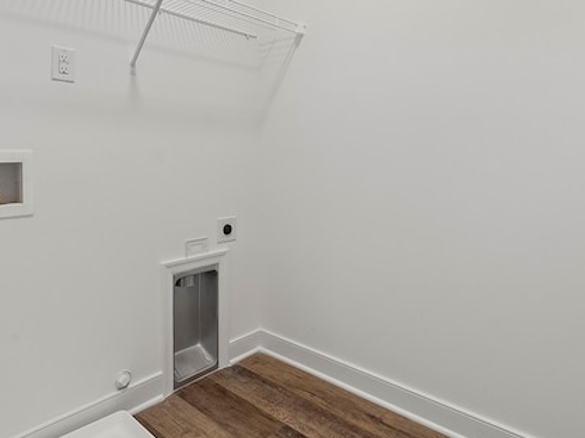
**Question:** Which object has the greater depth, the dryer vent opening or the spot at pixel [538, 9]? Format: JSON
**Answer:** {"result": "dryer vent opening"}

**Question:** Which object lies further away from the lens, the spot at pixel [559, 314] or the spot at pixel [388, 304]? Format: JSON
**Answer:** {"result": "spot at pixel [388, 304]"}

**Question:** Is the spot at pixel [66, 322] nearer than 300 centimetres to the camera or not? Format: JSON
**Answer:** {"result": true}

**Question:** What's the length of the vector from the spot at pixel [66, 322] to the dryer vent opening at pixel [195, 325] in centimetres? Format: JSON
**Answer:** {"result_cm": 61}

